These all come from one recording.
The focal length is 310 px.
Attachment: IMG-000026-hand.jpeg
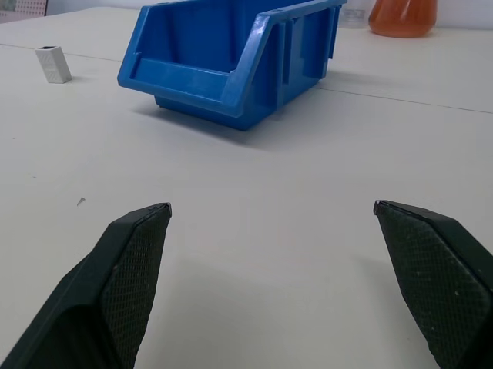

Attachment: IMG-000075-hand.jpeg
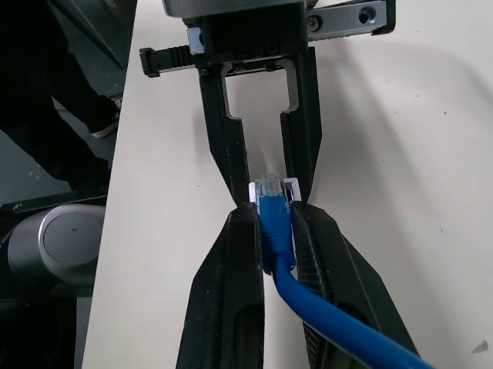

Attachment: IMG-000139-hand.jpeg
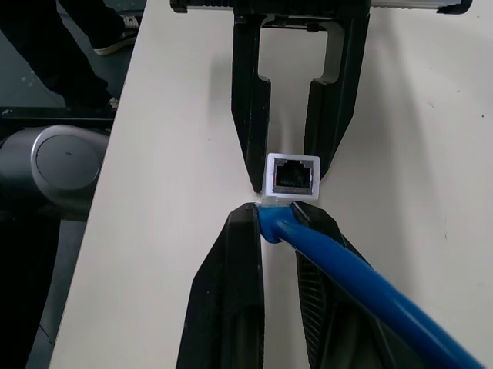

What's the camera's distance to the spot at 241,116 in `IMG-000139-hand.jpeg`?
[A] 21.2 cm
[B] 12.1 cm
[B]

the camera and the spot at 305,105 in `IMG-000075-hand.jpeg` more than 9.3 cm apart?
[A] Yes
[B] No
[A]

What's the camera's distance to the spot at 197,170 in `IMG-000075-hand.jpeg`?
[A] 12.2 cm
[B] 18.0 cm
[B]

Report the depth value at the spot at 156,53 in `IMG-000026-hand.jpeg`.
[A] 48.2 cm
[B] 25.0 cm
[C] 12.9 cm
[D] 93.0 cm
[B]

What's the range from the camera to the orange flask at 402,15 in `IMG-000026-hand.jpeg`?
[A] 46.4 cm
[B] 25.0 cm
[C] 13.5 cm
[A]

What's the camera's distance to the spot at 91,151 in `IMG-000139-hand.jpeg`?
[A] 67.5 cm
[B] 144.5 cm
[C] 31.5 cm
[C]

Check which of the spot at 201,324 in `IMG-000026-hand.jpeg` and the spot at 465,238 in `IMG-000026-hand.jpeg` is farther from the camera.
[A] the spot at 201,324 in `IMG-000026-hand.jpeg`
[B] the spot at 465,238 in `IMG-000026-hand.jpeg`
[A]

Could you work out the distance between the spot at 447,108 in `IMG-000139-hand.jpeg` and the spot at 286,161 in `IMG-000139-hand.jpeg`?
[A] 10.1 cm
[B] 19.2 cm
[A]

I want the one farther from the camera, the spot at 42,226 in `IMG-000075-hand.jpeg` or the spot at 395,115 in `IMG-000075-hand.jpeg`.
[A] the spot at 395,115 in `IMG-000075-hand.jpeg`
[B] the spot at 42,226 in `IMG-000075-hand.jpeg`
[B]

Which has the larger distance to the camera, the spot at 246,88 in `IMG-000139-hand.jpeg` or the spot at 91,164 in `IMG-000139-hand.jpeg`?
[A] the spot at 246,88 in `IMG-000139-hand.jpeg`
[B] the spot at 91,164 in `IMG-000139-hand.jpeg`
[B]

